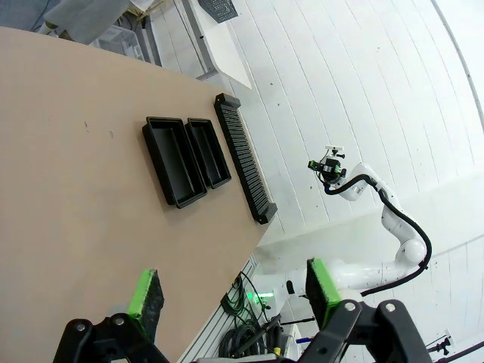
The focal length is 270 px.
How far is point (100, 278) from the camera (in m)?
0.325
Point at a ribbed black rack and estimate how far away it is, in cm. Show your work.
Pixel: (262, 209)
Opposite edges: (223, 93), (268, 221)
Size in the image = √((268 - 223)² + (221 - 93)²) = 136 px
Actual size ≈ 47.2 cm
Depth = focal length · actual size / size in the image = 270 · 47.2 / 136 = 93.7 cm
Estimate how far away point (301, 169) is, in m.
2.048
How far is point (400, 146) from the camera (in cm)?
178.8
